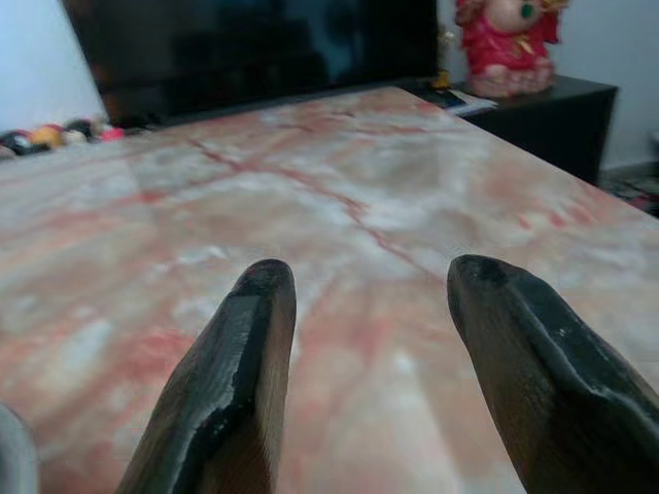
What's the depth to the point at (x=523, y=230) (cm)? Somewhere near 30.1 centimeters.
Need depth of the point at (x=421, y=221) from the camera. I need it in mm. About 333 millimeters from the camera.
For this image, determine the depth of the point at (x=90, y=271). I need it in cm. Close to 34.6 centimeters.
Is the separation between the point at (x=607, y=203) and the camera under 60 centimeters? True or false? true
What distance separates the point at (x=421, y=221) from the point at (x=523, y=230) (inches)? Close to 3.0 inches.
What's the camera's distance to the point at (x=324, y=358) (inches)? The camera is 8.7 inches from the point at (x=324, y=358).
